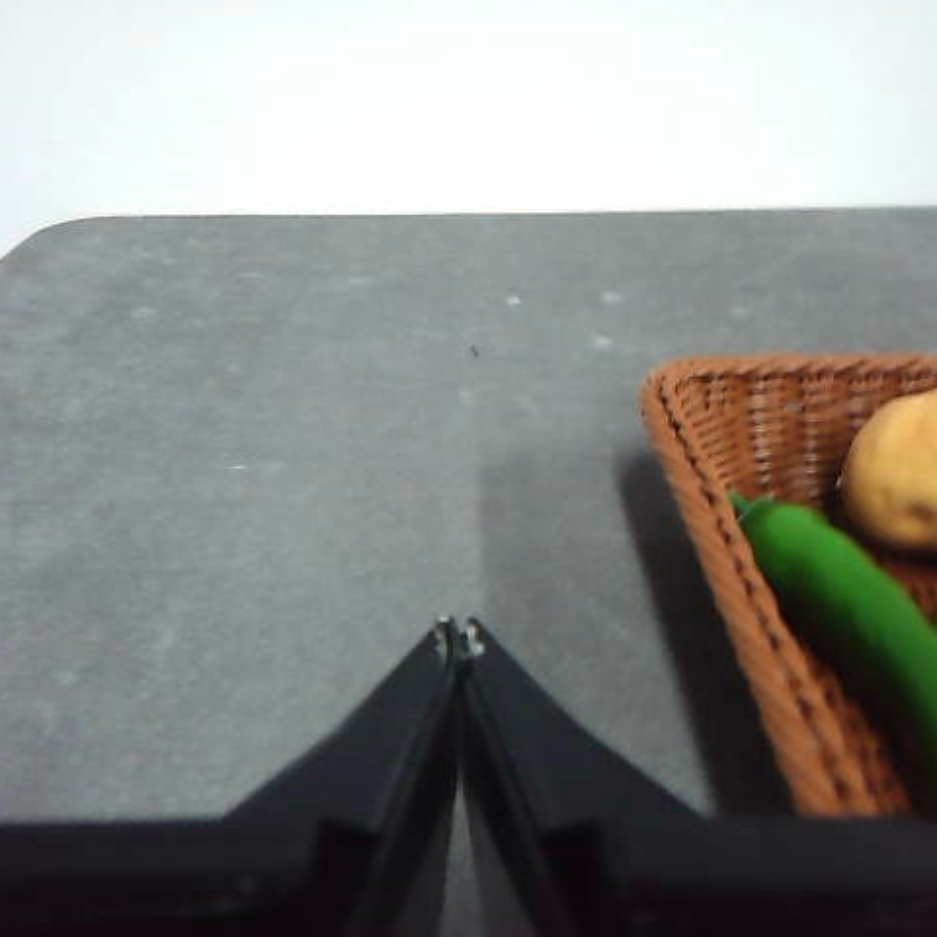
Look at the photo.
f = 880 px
[request] How much higher or lower than the tool line is the green pepper at (881, 654), as seen by the wrist camera?
[reply] down 67 mm
[request] Left or right of the claw is the green pepper at (881, 654)?
[reply] right
[request] By how much should the gripper move forward to bring its tips level with the green pepper at (881, 654)?
[reply] 105 mm
